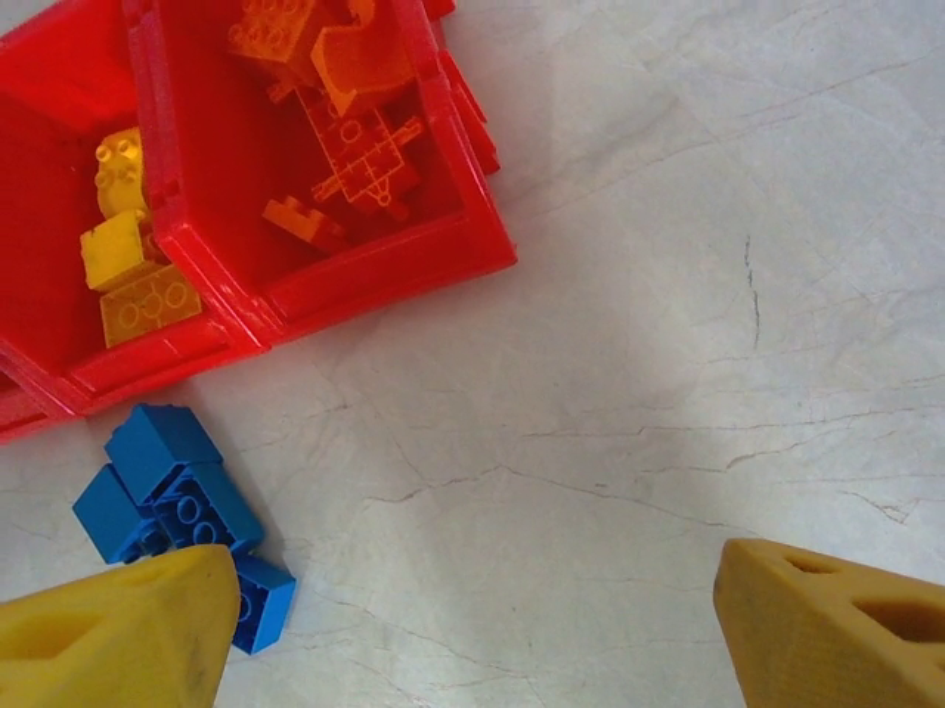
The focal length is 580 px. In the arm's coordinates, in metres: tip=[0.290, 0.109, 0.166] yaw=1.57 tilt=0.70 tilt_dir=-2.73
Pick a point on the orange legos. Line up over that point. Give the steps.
Orange legos: pixel (340, 89)
Going straight down, the gripper lands at: (594, 501)
Error right in the picture ≈ -0.092 m
Error up in the picture ≈ 0.176 m
Picture right, in the arm's axes = (cos(yaw), sin(yaw)) = (cos(1.57), sin(1.57)) = (0.001, 1.000)
Picture up, in the arm's axes = (-sin(yaw), cos(yaw)) = (-1.000, 0.001)
Move = error right · picture right + error up · picture up = -0.092 · (0.001, 1.000) + 0.176 · (-1.000, 0.001) = (-0.176, -0.092) m
Target = tip + move = (0.290, 0.109) + (-0.176, -0.092) = (0.114, 0.017) m
Length of the move = √((-0.176)² + (-0.092)²) = 0.199 m
Lined up before moving (within 0.02 m)? 0.199 ≥ 0.02, so no
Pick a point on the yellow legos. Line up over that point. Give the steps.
Yellow legos: pixel (126, 251)
Going straight down, the gripper lands at: (594, 501)
Error right in the picture ≈ -0.221 m
Error up in the picture ≈ 0.124 m
Picture right, in the arm's axes = (cos(yaw), sin(yaw)) = (cos(1.57), sin(1.57)) = (0.001, 1.000)
Picture up, in the arm's axes = (-sin(yaw), cos(yaw)) = (-1.000, 0.001)
Move = error right · picture right + error up · picture up = -0.221 · (0.001, 1.000) + 0.124 · (-1.000, 0.001) = (-0.124, -0.221) m
Target = tip + move = (0.290, 0.109) + (-0.124, -0.221) = (0.166, -0.112) m
Length of the move = √((-0.124)² + (-0.221)²) = 0.253 m
Lined up before moving (within 0.02 m)? 0.253 ≥ 0.02, so no
